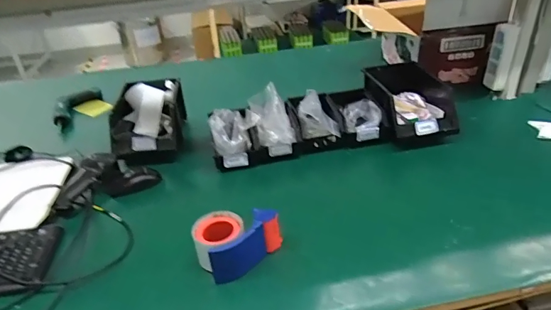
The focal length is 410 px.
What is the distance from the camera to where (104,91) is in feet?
5.402

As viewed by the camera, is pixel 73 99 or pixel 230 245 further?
pixel 73 99

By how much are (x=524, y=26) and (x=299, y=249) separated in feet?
2.897

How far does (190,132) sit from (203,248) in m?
0.572

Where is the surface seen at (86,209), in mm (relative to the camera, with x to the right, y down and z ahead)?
(-406, 117, 882)

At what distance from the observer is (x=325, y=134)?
39.30 inches

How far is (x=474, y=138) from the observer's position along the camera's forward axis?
3.352 feet

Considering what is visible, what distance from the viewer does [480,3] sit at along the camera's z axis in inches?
47.42

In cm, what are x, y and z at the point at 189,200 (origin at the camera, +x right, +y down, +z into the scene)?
(-18.8, 9.9, 90.4)

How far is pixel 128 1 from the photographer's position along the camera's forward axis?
2.594ft

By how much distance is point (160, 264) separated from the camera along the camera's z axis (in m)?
0.738

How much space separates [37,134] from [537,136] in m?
1.571

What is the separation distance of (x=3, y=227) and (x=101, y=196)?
0.190 metres

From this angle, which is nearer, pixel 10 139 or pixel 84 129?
pixel 84 129

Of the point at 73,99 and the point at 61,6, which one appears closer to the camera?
the point at 61,6

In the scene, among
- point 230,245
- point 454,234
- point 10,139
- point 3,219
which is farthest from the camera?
point 10,139

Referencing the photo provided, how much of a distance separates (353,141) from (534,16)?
603 mm

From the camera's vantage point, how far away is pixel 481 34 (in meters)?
1.206

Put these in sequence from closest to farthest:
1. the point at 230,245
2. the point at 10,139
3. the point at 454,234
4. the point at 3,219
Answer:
the point at 230,245 < the point at 454,234 < the point at 3,219 < the point at 10,139

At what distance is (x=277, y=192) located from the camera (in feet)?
2.891

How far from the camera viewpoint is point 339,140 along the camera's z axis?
1.013 m

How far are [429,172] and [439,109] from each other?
0.213 m

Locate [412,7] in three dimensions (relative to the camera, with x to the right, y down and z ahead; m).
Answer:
(0.507, -0.543, 1.515)
